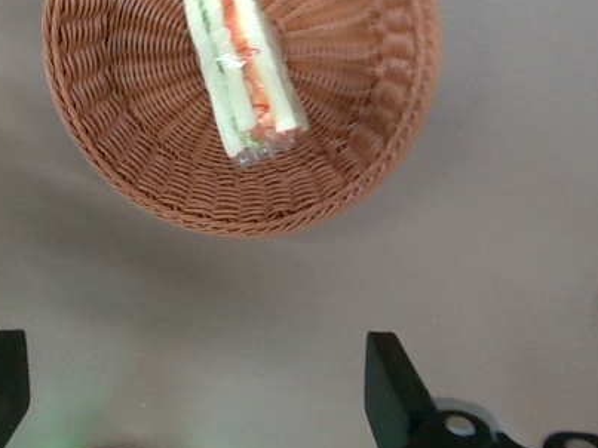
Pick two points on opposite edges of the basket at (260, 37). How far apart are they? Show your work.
Real span ≈ 28.6 cm
Endpoints: (45, 37), (438, 37)
Span in pixels = 438 − 45 = 393 px
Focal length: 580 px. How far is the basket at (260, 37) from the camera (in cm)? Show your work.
Distance = focal length × real span ÷ span in pixels = 580 × 28.6 ÷ 393 = 42.2 cm
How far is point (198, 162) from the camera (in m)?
0.498
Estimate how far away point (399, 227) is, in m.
0.517
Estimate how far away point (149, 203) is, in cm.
46.8
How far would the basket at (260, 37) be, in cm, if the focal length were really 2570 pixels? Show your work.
Distance = focal length × real span ÷ span in pixels = 2570 × 28.6 ÷ 393 = 187.0 cm
